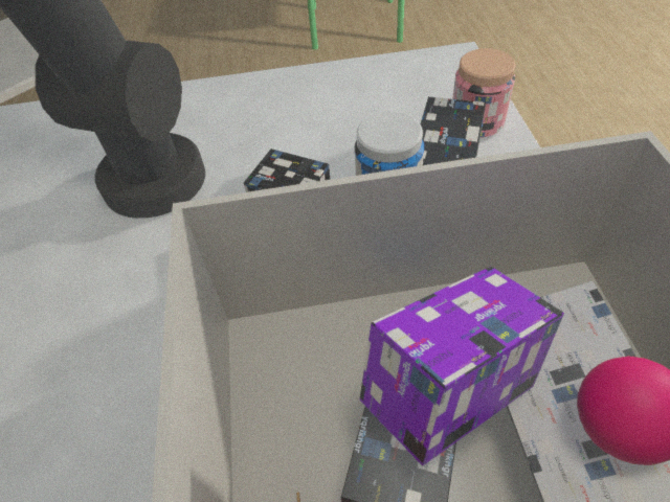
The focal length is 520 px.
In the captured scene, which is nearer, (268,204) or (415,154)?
(268,204)

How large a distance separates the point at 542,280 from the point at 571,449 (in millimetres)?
218

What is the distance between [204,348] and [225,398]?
74 millimetres

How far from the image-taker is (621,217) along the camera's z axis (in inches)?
18.84

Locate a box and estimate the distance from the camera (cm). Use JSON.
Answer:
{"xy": [455, 360], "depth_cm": 30.6}

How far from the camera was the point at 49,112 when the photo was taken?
55.8 cm

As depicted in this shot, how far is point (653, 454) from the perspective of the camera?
0.30 meters

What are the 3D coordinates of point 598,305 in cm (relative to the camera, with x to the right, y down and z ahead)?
(20.9, 4.4, 41.0)

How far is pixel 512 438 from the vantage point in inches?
17.44

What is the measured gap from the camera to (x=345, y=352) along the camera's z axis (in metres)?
0.51

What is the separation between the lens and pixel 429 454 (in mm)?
327

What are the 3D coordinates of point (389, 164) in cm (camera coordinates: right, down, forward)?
(5.3, -8.3, 49.5)

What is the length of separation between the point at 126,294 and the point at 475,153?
423 millimetres

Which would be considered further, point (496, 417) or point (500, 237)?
point (500, 237)

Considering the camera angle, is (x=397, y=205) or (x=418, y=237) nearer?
(x=397, y=205)

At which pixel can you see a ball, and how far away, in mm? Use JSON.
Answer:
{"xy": [627, 409], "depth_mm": 306}

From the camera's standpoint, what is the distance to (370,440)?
38.2cm

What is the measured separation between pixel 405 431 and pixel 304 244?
19.4cm

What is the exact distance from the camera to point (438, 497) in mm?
355

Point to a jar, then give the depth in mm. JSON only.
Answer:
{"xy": [487, 85], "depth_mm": 636}
